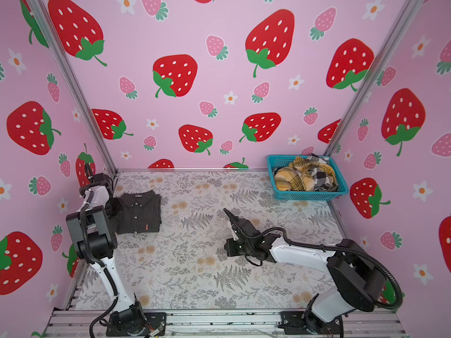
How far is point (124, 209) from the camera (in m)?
1.02
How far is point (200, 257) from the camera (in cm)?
91.2
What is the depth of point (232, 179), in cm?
120.2
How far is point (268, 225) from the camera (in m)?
1.01
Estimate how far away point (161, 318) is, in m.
0.76
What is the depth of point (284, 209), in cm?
106.6
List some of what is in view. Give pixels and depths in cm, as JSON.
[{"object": "yellow plaid shirt", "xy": [299, 175], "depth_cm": 108.0}, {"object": "teal plastic basket", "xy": [274, 161], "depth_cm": 117.5}, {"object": "aluminium rail frame", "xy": [78, 332], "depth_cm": 73.6}]
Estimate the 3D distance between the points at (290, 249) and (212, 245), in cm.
42.2
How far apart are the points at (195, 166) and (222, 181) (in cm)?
18.7
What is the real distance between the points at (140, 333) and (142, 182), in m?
0.71
